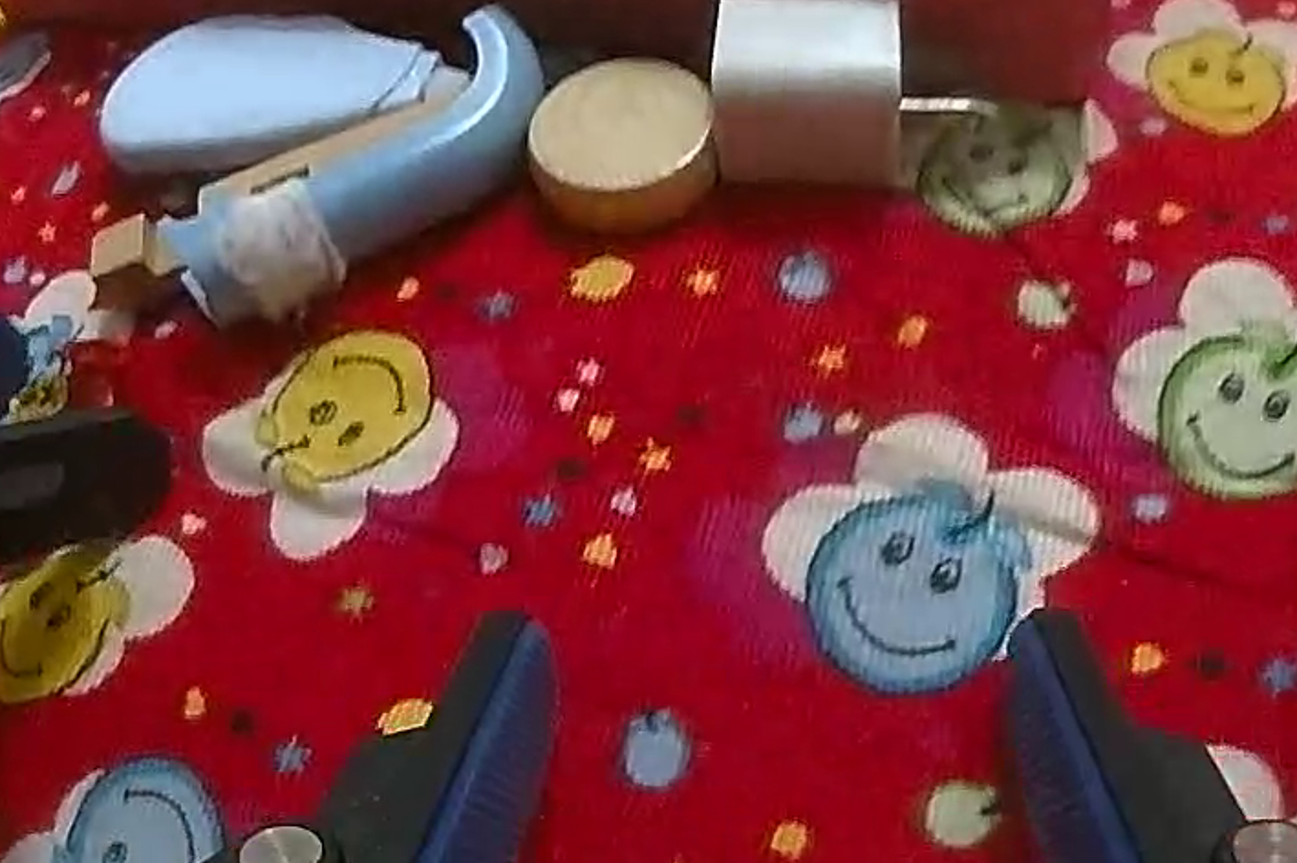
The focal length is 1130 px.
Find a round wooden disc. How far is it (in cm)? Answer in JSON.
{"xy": [626, 128], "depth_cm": 17.6}
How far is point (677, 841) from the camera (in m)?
0.119
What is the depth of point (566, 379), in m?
0.160
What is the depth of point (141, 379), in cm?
16.5
